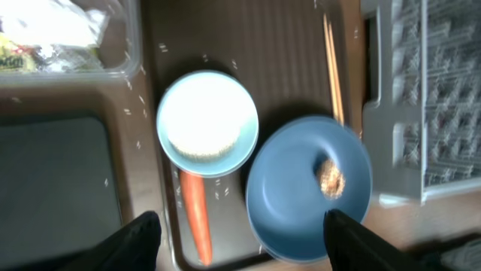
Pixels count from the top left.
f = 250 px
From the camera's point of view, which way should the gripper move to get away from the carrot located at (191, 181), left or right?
Right.

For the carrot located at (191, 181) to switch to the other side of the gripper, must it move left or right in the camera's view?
Right.

